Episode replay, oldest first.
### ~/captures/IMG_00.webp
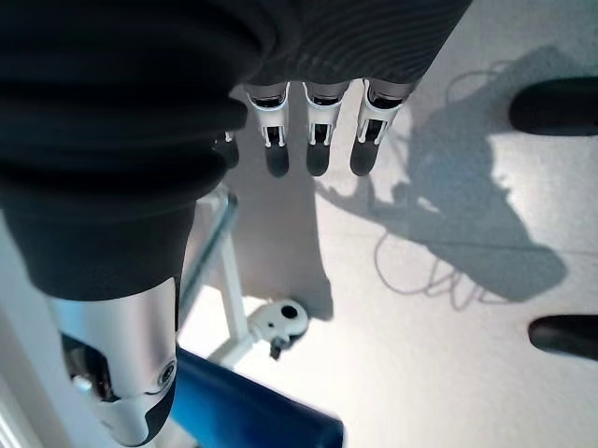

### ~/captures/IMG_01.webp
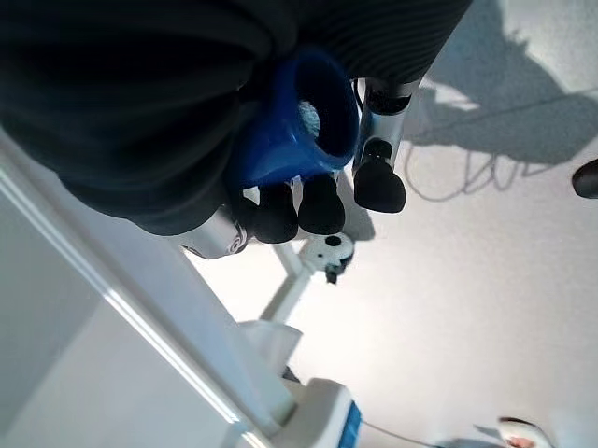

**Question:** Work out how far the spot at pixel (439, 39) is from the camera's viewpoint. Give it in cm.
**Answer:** roughly 8.6 cm

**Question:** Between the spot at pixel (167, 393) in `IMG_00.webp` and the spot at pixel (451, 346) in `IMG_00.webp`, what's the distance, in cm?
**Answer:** roughly 60.4 cm

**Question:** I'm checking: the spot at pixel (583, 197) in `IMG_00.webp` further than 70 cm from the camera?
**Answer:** nope

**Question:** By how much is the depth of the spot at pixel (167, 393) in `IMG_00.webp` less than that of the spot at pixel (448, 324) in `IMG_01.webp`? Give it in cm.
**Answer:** 68.6 cm

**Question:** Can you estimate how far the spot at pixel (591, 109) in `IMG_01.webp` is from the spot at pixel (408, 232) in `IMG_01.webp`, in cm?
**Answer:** roughly 34.3 cm

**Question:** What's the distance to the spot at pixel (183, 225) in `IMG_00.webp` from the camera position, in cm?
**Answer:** roughly 7.5 cm

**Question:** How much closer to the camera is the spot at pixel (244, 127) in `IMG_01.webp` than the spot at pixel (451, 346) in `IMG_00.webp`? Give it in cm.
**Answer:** 46.6 cm

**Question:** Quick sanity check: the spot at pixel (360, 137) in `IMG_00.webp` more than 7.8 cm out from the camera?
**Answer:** yep

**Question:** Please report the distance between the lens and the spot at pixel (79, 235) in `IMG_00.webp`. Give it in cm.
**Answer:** roughly 6.0 cm

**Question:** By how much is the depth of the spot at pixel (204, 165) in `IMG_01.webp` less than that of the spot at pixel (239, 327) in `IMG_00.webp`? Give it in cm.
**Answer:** 45.8 cm

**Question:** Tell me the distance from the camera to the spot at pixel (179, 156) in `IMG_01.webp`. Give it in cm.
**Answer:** roughly 6.2 cm

